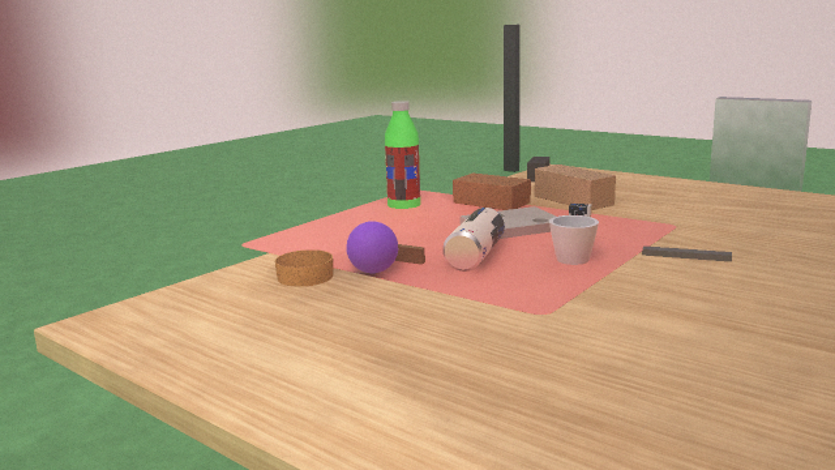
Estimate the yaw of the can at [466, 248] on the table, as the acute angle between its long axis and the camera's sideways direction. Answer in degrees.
~71°
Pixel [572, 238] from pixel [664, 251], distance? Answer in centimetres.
~13.5 cm
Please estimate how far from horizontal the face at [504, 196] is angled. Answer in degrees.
~90°
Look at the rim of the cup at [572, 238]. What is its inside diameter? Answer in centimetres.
~5.4 cm
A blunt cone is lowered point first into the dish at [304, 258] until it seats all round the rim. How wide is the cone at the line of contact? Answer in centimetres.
~7.0 cm
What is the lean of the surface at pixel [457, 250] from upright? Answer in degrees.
~0°
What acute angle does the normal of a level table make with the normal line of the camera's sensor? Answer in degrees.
~74°
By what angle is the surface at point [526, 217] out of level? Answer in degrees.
~0°
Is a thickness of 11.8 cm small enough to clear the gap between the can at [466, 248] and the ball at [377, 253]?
no
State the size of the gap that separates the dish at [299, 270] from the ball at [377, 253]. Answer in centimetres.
~1.8 cm
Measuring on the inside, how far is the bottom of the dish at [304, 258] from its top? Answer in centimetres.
~2.3 cm
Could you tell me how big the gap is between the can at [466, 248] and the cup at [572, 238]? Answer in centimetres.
~7.4 cm
